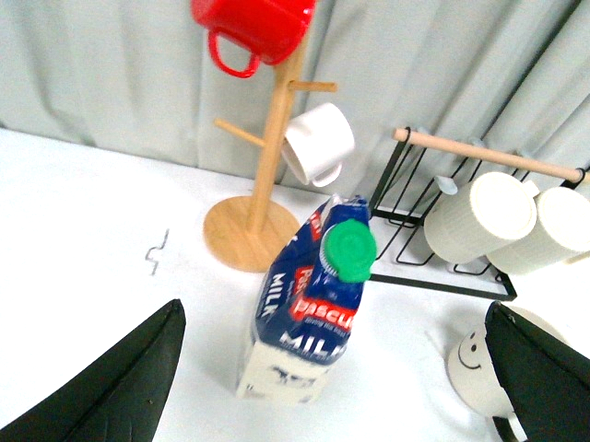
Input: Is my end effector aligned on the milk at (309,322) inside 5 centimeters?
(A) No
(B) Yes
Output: (A)
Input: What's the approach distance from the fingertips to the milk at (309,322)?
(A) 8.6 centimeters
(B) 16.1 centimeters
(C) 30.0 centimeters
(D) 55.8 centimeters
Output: (A)
